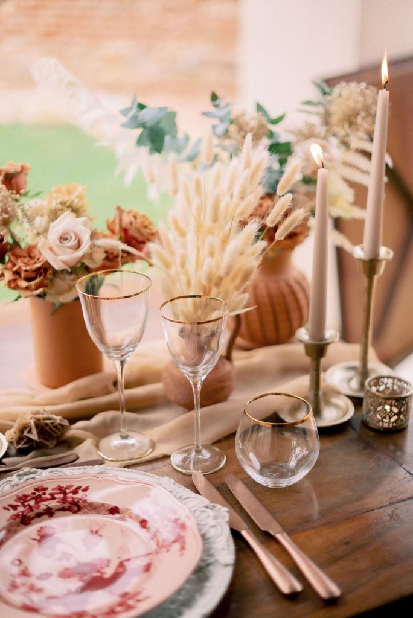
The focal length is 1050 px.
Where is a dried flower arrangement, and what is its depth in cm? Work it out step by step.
Position in the image: (220, 229)
Edge pixels: (176, 295), (264, 149)
Size in the image = √((264 - 176)² + (295 - 149)²) = 170 px
Physical size ≈ 19.2 cm
Depth = focal length · physical size / size in the image = 1050 · 19.2 / 170 = 118.6 cm
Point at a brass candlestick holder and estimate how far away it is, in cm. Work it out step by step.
Position in the image: (361, 368)
Edge pixels: (351, 395), (380, 247)
Size in the image = √((380 - 351)² + (395 - 247)²) = 151 px
Physical size ≈ 19.2 cm
Depth = focal length · physical size / size in the image = 1050 · 19.2 / 151 = 133.5 cm
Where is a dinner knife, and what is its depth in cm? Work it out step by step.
Position in the image: (253, 541)
Edge pixels: (195, 472), (296, 593)
Size in the image = √((296 - 195)² + (593 - 472)²) = 158 px
Physical size ≈ 15.4 cm
Depth = focal length · physical size / size in the image = 1050 · 15.4 / 158 = 102.3 cm
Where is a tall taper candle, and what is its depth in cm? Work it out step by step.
Position in the image: (378, 172)
Edge pixels: (370, 258), (385, 54)
Size in the image = √((385 - 370)² + (258 - 54)²) = 205 px
Physical size ≈ 24.5 cm
Depth = focal length · physical size / size in the image = 1050 · 24.5 / 205 = 125.5 cm
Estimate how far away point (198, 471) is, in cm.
115.2
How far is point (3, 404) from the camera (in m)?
1.28
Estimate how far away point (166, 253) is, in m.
1.20
